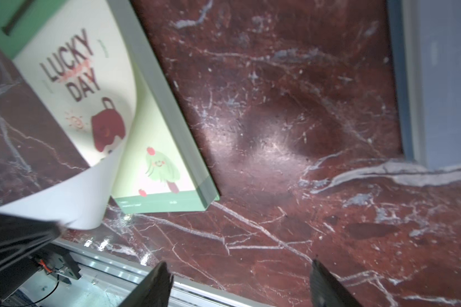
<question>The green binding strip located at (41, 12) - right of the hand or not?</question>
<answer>No.</answer>
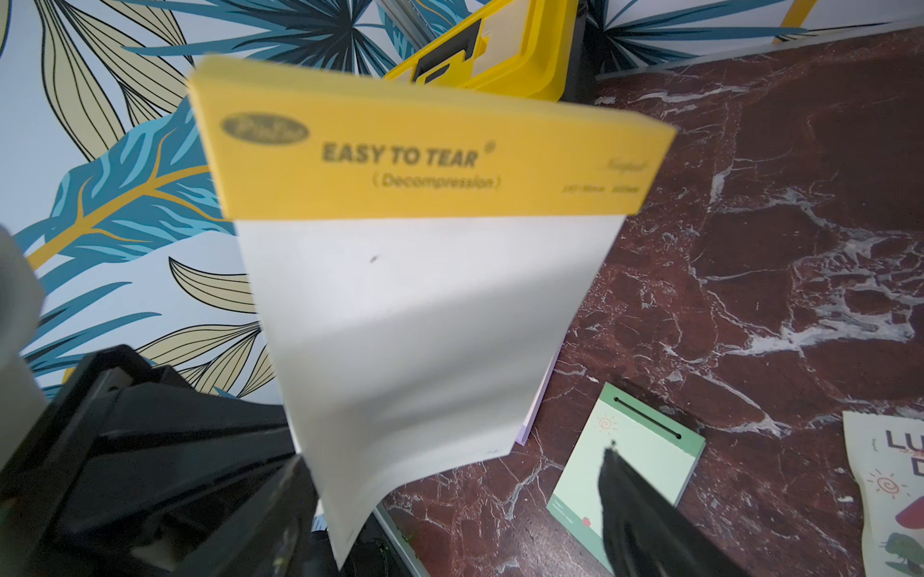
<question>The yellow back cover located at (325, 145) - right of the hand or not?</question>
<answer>No.</answer>
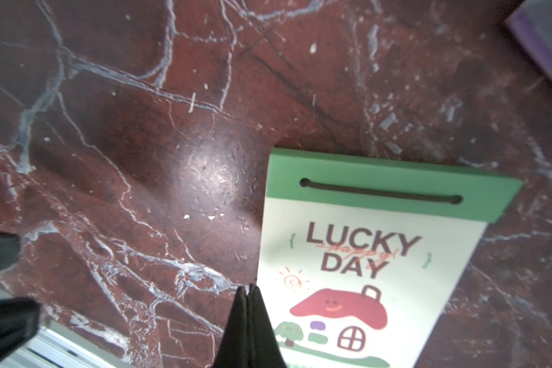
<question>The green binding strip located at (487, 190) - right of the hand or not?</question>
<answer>Yes.</answer>
